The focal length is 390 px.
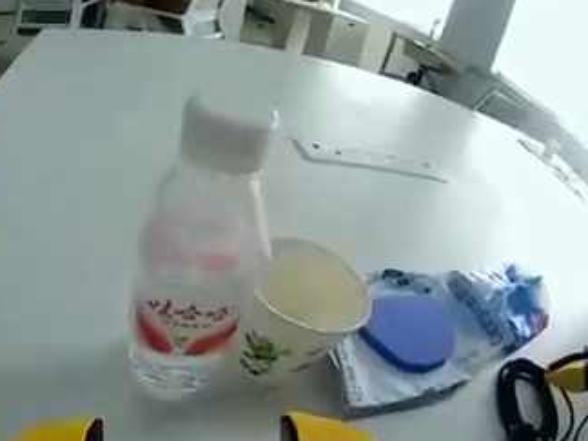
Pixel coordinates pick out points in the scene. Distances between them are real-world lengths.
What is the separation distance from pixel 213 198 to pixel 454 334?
0.29 m

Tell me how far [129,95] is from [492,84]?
151.1 cm

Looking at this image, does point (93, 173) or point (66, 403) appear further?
point (93, 173)

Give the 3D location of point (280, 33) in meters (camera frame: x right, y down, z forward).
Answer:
(-0.048, -2.173, 4.111)

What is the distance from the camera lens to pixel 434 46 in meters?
2.99

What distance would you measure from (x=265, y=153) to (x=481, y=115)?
5.130ft

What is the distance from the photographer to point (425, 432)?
9.65 inches

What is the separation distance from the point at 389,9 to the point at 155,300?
13.962 ft

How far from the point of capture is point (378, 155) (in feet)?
1.96

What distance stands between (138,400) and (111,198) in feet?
0.64

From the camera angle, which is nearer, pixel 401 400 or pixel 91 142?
pixel 401 400

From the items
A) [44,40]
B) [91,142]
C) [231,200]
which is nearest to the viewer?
[231,200]

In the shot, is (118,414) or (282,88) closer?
(118,414)

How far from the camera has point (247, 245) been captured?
13.7cm

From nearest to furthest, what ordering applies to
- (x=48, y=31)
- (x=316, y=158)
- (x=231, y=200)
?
(x=231, y=200)
(x=316, y=158)
(x=48, y=31)

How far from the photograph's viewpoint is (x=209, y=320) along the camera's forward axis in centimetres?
14.7

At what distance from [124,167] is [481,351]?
396 millimetres

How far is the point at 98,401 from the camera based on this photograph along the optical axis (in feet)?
0.60

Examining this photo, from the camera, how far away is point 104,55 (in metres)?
0.62

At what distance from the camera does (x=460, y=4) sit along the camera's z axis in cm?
266.3

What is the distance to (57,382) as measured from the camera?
179 millimetres

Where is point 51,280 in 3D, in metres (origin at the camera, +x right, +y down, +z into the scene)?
(-0.172, 0.042, 0.232)

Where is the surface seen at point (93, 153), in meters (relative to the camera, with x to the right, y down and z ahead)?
(-0.210, -0.076, 0.365)
